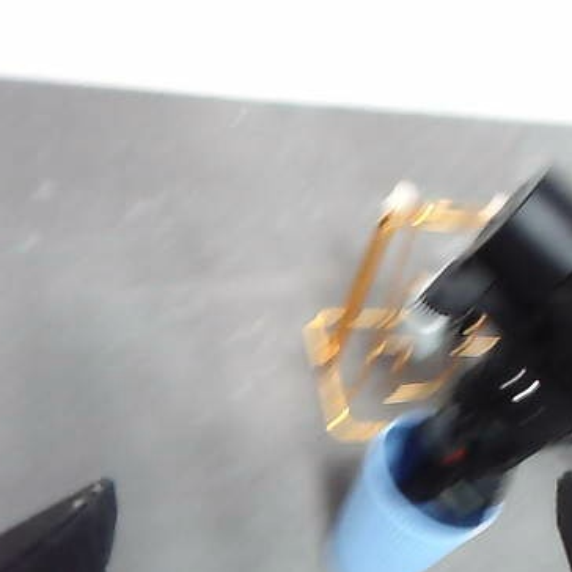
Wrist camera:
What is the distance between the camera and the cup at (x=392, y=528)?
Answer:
38.3 cm.
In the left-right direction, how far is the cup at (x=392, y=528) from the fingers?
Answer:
Right: 2.9 cm.
